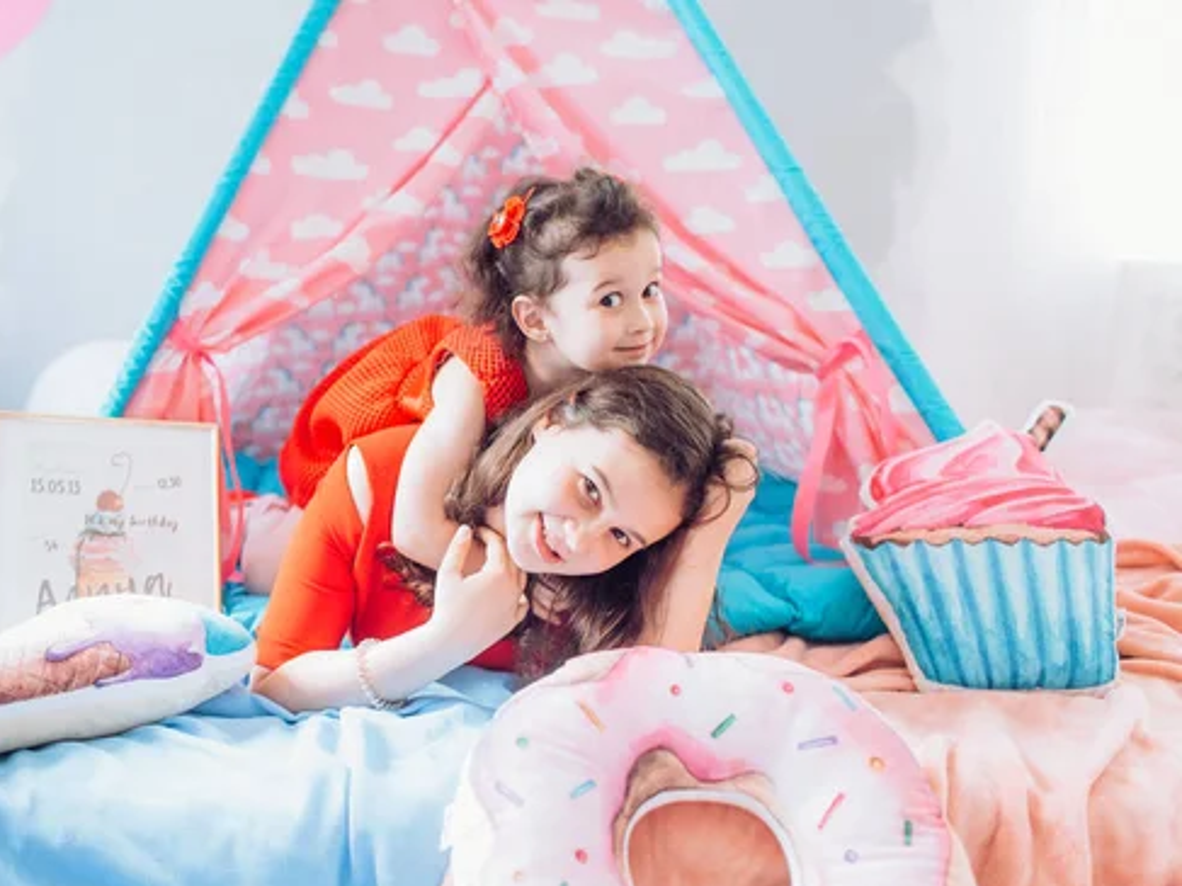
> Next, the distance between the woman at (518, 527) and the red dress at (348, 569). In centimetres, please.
24 centimeters
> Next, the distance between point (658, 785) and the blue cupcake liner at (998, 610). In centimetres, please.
50 centimeters
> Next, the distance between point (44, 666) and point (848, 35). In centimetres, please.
180 centimeters
